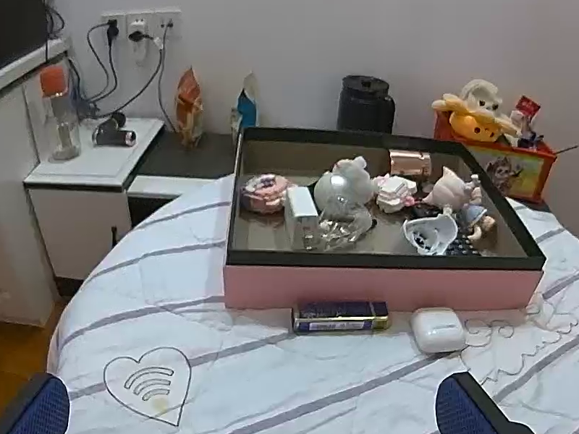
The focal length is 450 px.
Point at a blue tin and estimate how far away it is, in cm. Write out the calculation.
Position in the image: (341, 317)
Endpoints: (291, 318), (388, 315)
Span in the image = sqrt((388 - 291)^2 + (318 - 315)^2) = 97 px
Actual span ≈ 7.9 cm
Depth = focal length * actual span / span in the image = 450 * 7.9 / 97 = 36.6 cm
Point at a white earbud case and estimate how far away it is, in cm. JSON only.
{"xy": [437, 330], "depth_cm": 32.7}
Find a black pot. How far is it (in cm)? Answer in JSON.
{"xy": [365, 105], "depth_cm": 110.9}
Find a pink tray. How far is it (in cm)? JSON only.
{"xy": [375, 288], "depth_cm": 34.9}
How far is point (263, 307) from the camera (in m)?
0.365
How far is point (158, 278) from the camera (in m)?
0.389
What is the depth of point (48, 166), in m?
1.128
